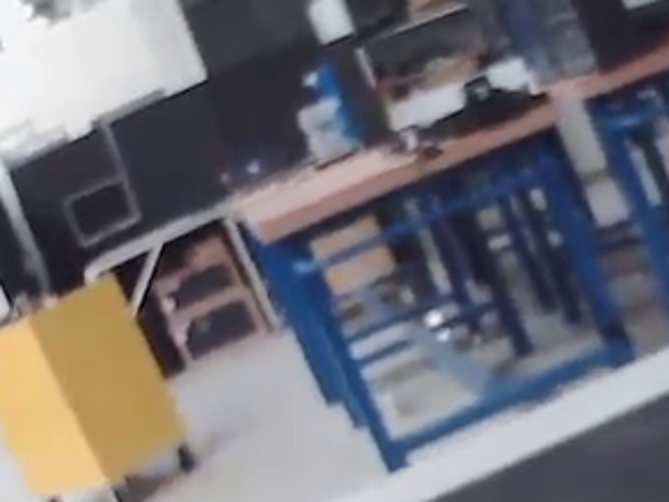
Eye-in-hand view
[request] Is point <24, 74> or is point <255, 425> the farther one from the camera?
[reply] Point <24, 74>.
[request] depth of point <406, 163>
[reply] 3.18 metres.
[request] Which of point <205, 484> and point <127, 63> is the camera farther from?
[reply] Point <127, 63>.
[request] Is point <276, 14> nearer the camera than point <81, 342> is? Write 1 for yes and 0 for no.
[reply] 0
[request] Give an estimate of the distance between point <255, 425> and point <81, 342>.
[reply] 0.88 metres.
